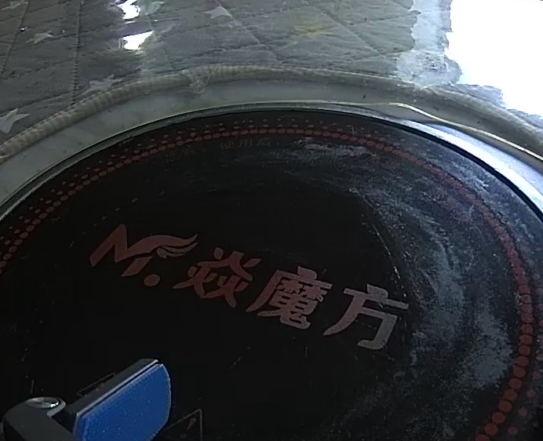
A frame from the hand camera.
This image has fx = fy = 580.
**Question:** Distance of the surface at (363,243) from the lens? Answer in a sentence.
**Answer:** The photo places the surface at (363,243) at a depth of 19.8 centimeters.

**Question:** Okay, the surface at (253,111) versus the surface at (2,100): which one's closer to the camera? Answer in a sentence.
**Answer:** Between the surface at (253,111) and the surface at (2,100), the one more in the foreground is the surface at (253,111).

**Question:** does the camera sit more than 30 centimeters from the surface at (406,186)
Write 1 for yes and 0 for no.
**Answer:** 0

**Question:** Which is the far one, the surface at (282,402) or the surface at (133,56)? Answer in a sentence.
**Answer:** Of the pair the surface at (282,402) and the surface at (133,56), the one farther out is the surface at (133,56).

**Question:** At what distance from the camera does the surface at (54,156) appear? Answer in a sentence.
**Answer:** The camera sees the surface at (54,156) at a depth of 26.5 centimeters.

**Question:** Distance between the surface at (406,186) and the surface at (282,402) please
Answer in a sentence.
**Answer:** The straight-line distance between the surface at (406,186) and the surface at (282,402) is 10.5 centimeters.

